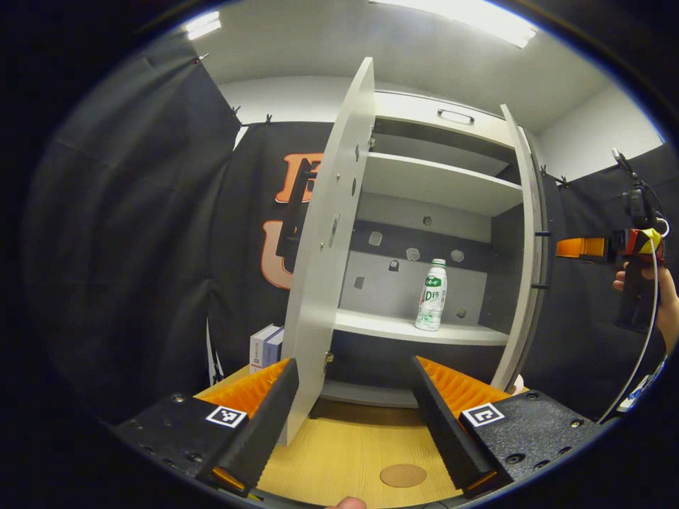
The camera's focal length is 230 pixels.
[request] Distance of the green label located at [431, 295] relative to the surface at [326, 235]?
[reply] roughly 378 millimetres
[request] Please estimate how far the surface at [482, 150] lies from the surface at [399, 353].
[reply] It comes to 778 millimetres.
[request] Which one's nearer, the surface at [458, 302] or the green label located at [431, 295]?
[reply] Going with the green label located at [431, 295].
[request] Is the distance from the camera to the surface at [385, 416] greater than the distance to the surface at [501, 175]? Answer yes or no.
[reply] No.
[request] From the surface at [385, 416], how far is the surface at [363, 202]?
[reply] About 794 millimetres, straight-line.
[request] Camera distance of the surface at [399, 353]?
[reply] 631 millimetres, roughly.
